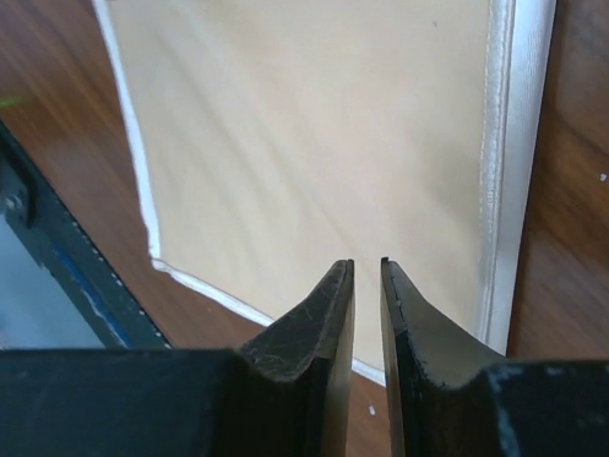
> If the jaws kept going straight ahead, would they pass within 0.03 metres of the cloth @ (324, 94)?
yes
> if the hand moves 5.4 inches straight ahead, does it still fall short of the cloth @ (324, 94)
no
